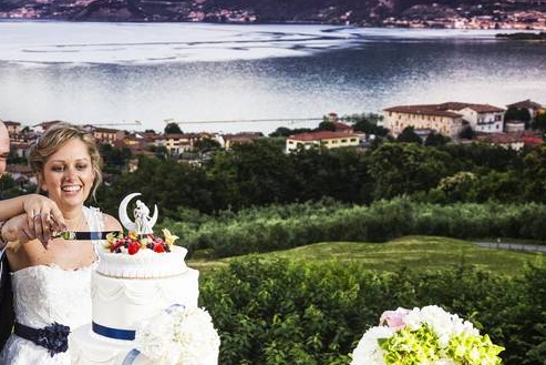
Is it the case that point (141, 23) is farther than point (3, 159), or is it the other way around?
point (141, 23)

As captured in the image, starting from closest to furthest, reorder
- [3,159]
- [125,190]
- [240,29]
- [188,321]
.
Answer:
1. [188,321]
2. [3,159]
3. [125,190]
4. [240,29]

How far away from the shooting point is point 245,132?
517 inches

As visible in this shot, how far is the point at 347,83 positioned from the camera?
1366 centimetres

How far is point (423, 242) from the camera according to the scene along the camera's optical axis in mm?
11082

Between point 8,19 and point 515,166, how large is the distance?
8.39m

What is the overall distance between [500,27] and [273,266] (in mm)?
6714

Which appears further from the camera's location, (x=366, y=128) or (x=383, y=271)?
(x=366, y=128)

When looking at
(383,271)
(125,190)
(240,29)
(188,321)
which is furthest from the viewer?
(240,29)

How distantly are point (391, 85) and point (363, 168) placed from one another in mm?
1545

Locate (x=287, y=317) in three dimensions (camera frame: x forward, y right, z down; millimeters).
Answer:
(7335, 112, 1064)

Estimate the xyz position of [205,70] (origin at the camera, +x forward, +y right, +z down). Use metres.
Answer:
(13.98, -1.02, -1.67)

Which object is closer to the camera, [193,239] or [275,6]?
[193,239]

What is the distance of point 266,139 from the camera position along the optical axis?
42.3 feet

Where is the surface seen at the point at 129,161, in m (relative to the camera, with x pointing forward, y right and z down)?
(12.69, -1.98, -0.29)

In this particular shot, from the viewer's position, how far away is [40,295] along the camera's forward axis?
4.04 metres

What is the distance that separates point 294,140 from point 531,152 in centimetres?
306

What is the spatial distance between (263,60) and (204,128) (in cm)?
159

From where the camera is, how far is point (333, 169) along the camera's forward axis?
41.6 feet

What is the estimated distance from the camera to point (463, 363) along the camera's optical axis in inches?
126

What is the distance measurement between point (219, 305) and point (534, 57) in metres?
7.16

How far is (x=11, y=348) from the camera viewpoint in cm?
403

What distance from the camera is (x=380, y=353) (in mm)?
3225
